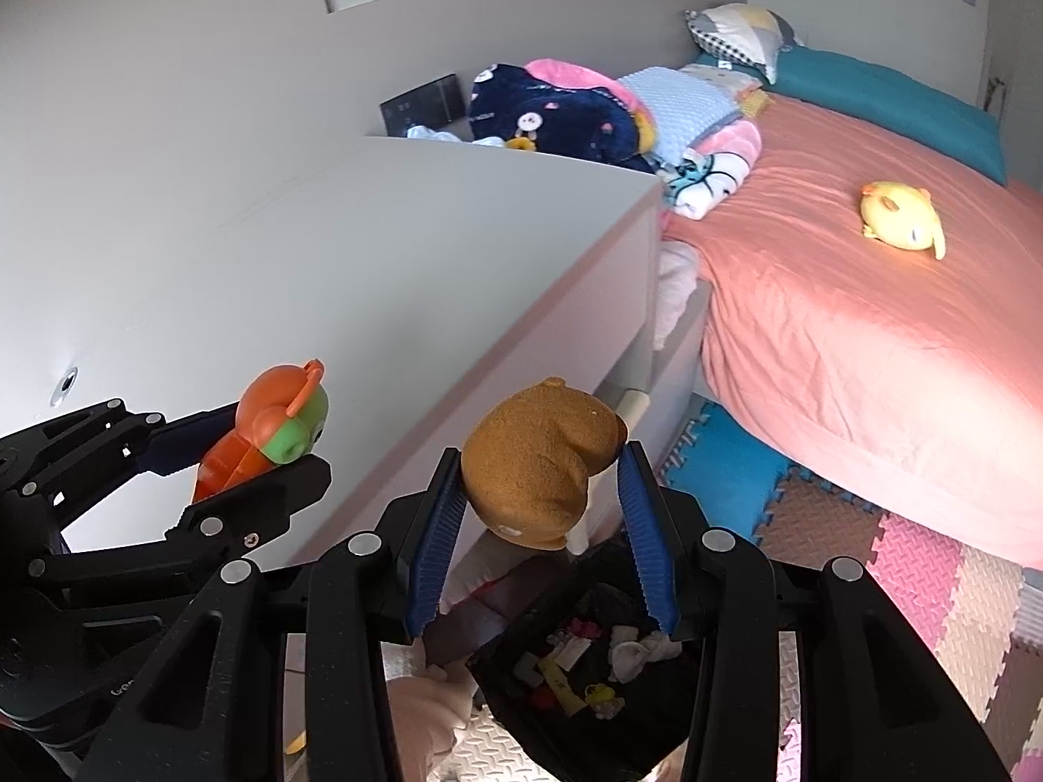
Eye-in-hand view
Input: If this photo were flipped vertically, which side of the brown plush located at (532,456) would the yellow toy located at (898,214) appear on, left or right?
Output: right
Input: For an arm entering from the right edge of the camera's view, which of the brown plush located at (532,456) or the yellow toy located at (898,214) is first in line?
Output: the yellow toy
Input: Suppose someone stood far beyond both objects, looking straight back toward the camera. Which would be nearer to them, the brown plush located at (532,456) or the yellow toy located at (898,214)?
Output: the yellow toy
